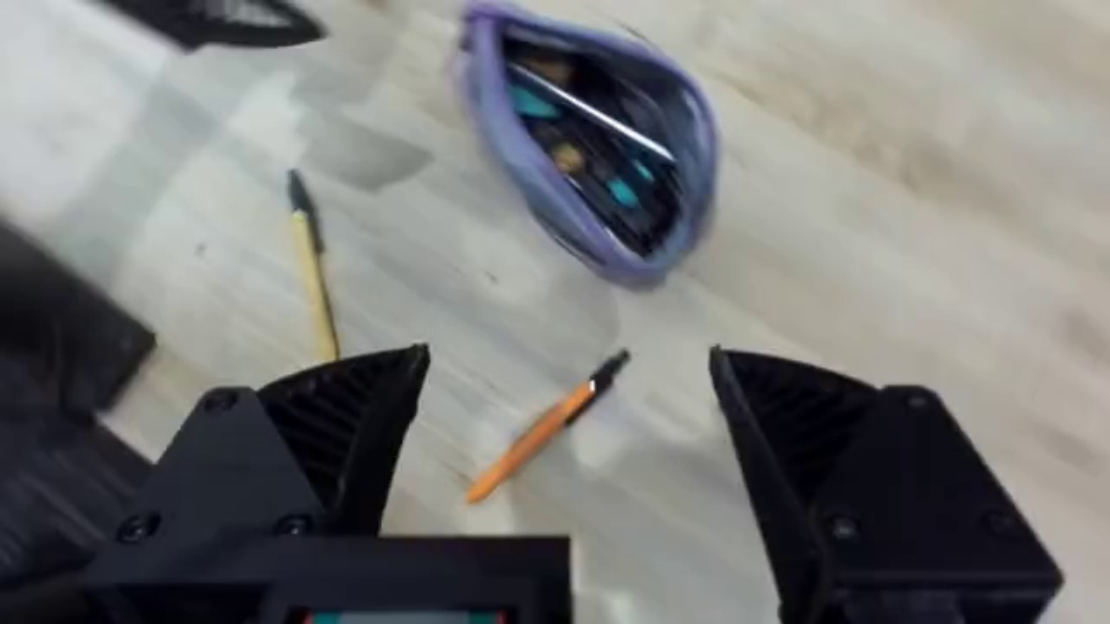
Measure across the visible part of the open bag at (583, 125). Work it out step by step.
True size ~ 11.1 cm
Opposite edges: (520, 188), (658, 51)
Apparent size = sqrt((658 - 520)**2 + (188 - 51)**2) = 194 px
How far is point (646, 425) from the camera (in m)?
0.43
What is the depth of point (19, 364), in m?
0.45
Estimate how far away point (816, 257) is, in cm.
43.6
